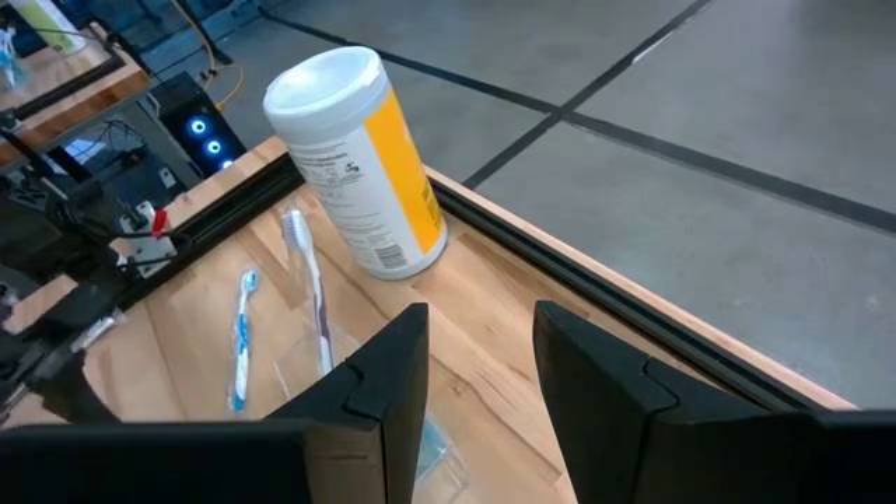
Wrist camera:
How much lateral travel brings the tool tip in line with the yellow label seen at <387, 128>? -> Lining my fingers up with the yellow label seen at <387, 128> takes a sideways move of 6.0 centimetres to the left.
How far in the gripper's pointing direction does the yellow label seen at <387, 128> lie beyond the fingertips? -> Projected onto the approach axis, the distance from the fingertips to the yellow label seen at <387, 128> comes to 29.3 centimetres.
